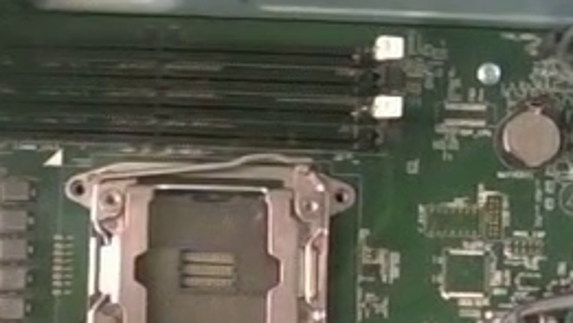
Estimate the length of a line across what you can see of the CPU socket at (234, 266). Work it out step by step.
Real size ~ 8.3 cm
Endpoints: (91, 266), (326, 266)
Size in the image = 326 - 91 = 235 px
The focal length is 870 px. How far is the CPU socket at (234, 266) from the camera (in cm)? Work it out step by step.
Distance from the camera = focal length * real size / size in the image = 870 * 8.3 / 235 = 30.7 cm
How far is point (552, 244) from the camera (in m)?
0.308
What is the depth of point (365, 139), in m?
0.308
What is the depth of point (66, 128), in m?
0.310
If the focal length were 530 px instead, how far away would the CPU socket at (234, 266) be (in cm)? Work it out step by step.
Distance from the camera = focal length * real size / size in the image = 530 * 8.3 / 235 = 18.7 cm
